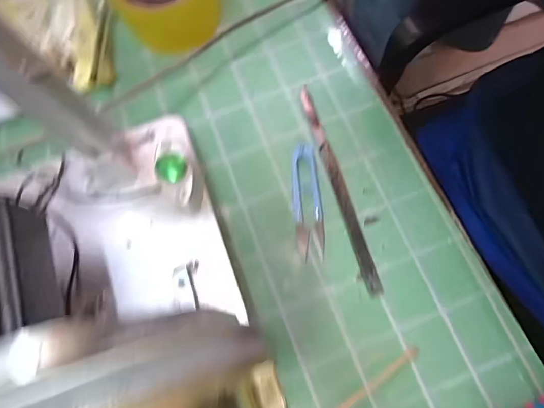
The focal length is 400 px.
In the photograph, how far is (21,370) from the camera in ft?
0.393

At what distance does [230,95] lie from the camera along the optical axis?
1.284 feet

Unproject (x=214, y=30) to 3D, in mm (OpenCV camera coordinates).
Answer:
(-58, -179, 418)

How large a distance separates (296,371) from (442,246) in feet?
0.503

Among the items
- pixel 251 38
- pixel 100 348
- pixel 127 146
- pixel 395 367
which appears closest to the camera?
pixel 100 348

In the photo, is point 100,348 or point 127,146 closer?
point 100,348

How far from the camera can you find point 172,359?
131 millimetres

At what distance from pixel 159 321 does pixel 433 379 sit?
0.760 ft

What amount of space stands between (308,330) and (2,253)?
0.208m

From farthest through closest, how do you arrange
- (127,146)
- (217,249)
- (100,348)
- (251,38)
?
(251,38), (127,146), (217,249), (100,348)

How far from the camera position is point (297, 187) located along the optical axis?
34.5 cm

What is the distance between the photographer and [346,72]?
382mm

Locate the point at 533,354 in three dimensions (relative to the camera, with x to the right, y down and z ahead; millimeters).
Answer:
(200, 116, 288)

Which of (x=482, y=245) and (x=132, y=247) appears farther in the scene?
(x=482, y=245)

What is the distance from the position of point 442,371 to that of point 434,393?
17 millimetres

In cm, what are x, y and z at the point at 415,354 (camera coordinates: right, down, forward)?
(11.0, 11.6, 29.6)

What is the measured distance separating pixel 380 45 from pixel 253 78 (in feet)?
1.415

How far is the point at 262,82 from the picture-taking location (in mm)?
392

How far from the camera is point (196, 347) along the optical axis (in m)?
0.139

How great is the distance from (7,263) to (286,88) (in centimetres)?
26.5

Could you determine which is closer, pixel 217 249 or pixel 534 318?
pixel 217 249

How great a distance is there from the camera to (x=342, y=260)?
32.7cm

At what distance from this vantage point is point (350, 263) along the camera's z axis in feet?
1.069
